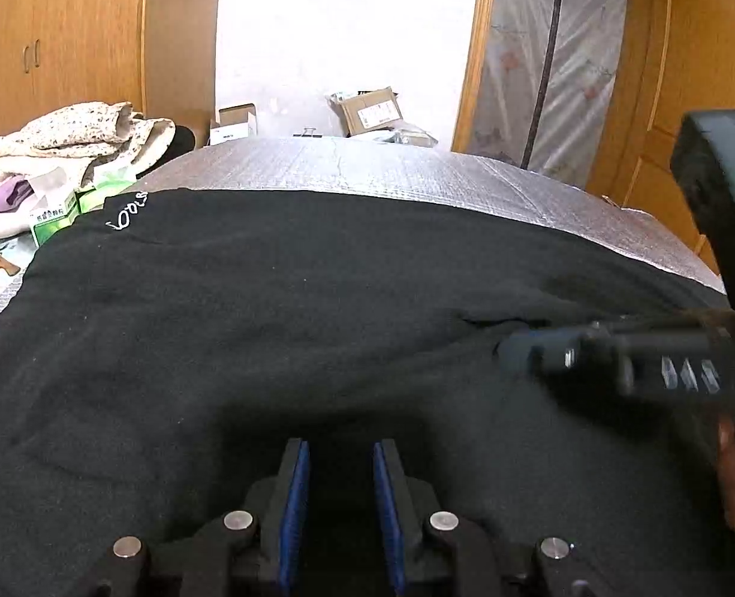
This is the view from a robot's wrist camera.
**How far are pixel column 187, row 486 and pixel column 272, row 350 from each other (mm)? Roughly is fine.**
62 mm

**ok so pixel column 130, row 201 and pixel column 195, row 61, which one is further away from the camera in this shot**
pixel column 195, row 61

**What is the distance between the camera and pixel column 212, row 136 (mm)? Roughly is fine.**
1215 mm

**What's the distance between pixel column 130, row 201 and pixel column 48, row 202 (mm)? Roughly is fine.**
472 mm

